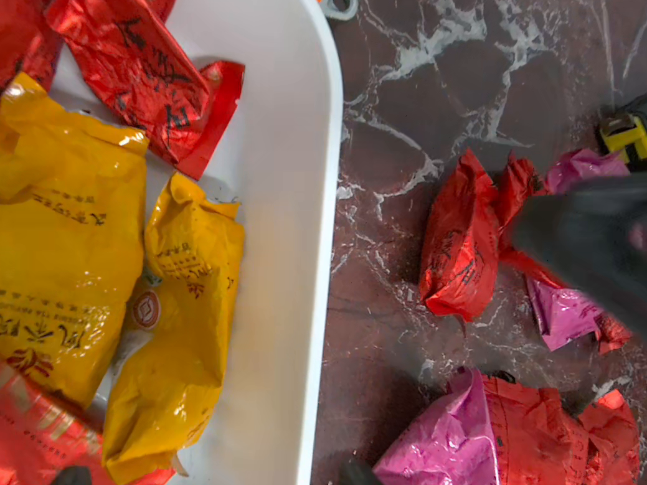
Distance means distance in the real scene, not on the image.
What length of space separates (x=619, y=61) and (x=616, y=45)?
1.4 centimetres

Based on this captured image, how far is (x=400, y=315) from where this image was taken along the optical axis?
27.2cm

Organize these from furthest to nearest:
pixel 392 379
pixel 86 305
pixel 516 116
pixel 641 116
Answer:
pixel 641 116, pixel 516 116, pixel 392 379, pixel 86 305

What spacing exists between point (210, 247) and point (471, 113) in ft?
0.771

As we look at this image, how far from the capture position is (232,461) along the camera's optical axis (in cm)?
17.3

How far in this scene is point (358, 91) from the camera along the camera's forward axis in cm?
25.9

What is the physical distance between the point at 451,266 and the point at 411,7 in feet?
0.518

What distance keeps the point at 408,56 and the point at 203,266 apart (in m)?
0.205

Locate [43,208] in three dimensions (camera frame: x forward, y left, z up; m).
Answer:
(0.121, 0.093, 0.011)

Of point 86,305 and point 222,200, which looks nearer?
point 86,305

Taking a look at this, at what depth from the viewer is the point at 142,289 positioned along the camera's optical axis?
0.514 ft

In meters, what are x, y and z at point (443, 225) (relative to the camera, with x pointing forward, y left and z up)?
(0.269, -0.065, 0.009)

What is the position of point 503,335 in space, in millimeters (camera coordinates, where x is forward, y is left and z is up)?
(333, -118, -61)

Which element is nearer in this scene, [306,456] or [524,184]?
[306,456]

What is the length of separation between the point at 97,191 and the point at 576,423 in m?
0.328

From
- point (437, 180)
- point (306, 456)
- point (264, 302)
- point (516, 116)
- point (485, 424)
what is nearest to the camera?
point (306, 456)

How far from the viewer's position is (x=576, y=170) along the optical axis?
317 mm

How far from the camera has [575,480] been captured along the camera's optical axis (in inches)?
11.99

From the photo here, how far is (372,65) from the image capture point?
0.267 metres

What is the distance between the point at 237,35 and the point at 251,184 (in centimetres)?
6.0

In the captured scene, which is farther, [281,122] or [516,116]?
[516,116]

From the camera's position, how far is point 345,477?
0.312ft

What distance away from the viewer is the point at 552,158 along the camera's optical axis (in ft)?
1.253
